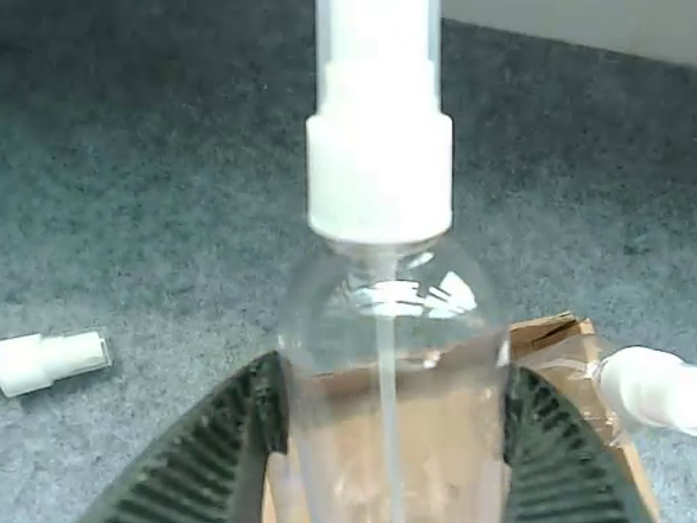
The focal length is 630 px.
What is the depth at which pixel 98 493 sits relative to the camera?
265mm

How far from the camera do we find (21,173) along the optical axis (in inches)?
11.85

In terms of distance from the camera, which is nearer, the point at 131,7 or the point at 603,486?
the point at 603,486

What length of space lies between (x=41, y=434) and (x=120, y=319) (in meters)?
0.06

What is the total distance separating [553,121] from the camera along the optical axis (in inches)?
13.75

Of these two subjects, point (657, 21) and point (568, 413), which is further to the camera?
point (657, 21)

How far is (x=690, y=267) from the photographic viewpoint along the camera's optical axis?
1.102 feet

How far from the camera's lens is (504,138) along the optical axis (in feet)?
1.12

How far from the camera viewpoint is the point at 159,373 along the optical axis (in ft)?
0.93

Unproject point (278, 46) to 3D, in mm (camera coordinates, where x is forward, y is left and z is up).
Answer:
(338, 37, 115)

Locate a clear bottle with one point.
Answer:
[391,330]

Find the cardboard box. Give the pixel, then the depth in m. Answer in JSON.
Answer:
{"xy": [565, 345], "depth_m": 0.253}

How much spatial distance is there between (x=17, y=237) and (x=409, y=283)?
0.25 m

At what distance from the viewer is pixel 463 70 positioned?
0.35m

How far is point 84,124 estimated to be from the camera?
311 mm

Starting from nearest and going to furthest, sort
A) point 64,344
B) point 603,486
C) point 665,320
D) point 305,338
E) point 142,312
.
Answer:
point 603,486 → point 305,338 → point 64,344 → point 142,312 → point 665,320

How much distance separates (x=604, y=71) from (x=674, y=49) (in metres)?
0.04

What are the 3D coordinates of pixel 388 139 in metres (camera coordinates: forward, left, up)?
(0.095, -0.006, 0.018)

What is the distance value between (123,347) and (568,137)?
0.842ft
